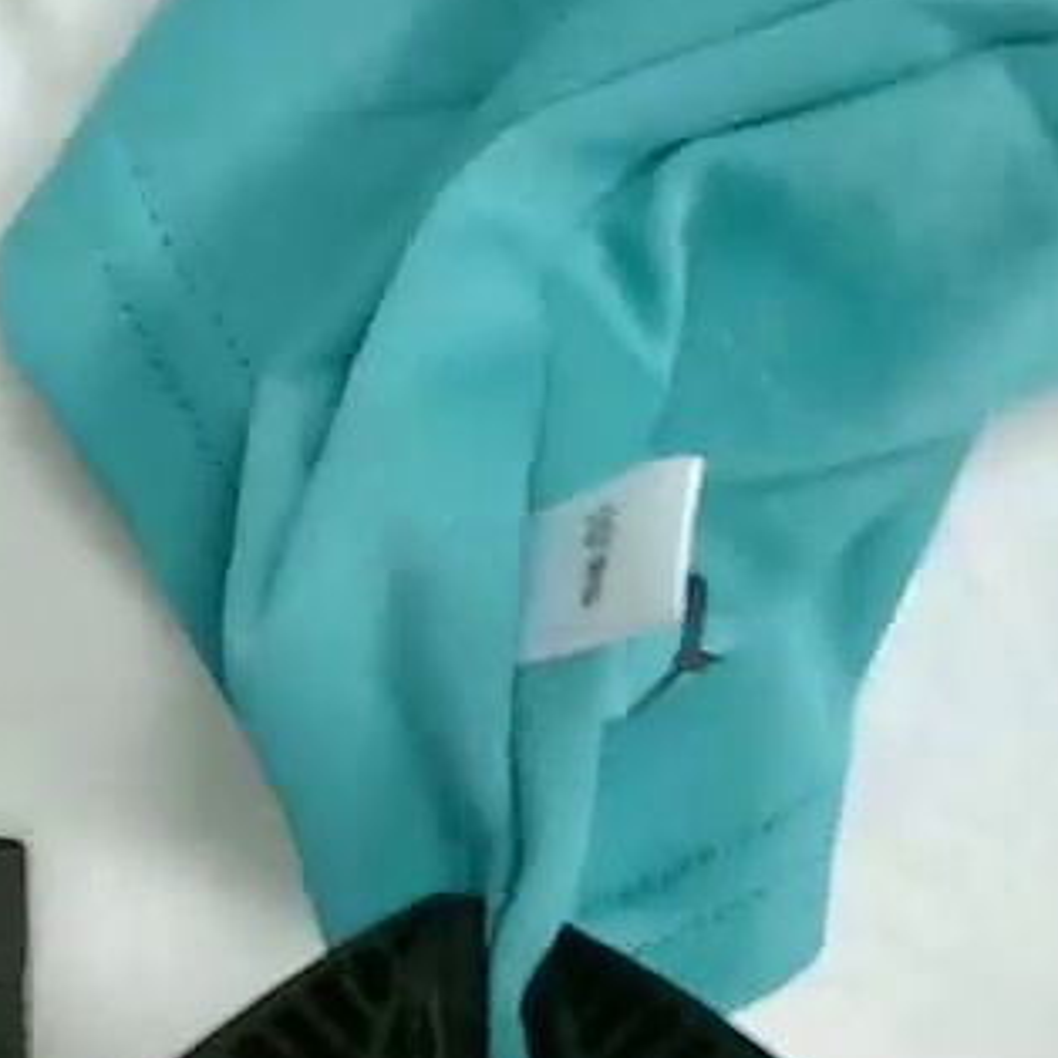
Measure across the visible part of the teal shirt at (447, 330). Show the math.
Actual size: about 10.0 cm
Edges: (116, 73), (868, 658)
Size in pixels = sqrt((868 - 116)^2 + (658 - 73)^2) = 953 px
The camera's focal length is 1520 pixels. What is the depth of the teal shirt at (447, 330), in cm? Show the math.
Distance from the camera = focal length * actual size / size in pixels = 1520 * 10.0 / 953 = 15.9 cm
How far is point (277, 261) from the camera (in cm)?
15.6
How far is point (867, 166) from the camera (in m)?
0.151
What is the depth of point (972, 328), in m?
0.154
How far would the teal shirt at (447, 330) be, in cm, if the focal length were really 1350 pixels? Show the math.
Distance from the camera = focal length * actual size / size in pixels = 1350 * 10.0 / 953 = 14.2 cm
